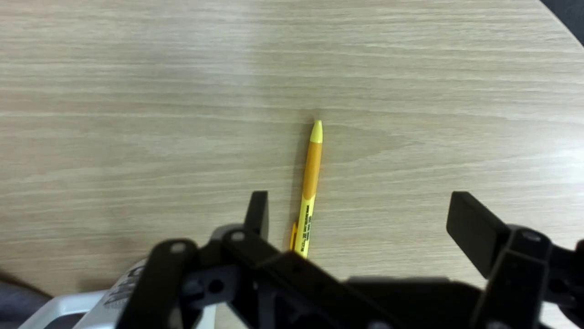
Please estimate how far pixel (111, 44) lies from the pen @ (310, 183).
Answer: 163 millimeters.
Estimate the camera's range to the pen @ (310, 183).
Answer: 249 millimeters.
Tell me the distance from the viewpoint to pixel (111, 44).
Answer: 219 millimeters.
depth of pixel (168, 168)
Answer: 248 millimeters.
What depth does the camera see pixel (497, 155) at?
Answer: 262 millimeters.
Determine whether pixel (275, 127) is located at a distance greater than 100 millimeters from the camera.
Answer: Yes.
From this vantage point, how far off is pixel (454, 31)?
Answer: 230 millimeters.
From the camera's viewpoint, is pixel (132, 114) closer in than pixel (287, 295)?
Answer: No.
